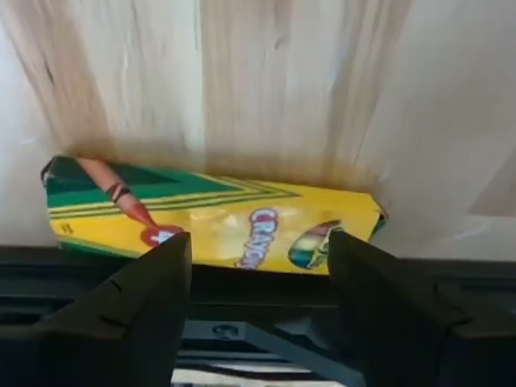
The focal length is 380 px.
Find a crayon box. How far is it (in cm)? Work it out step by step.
Pixel: (215, 218)
Opposite edges: (46, 200), (369, 239)
Apparent size = sqrt((369 - 46)**2 + (239 - 200)**2) = 325 px
Real size ~ 9.8 cm
Distance = focal length * real size / apparent size = 380 * 9.8 / 325 = 11.5 cm
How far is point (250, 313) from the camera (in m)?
0.137
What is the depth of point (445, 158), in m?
0.109
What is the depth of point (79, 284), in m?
0.142
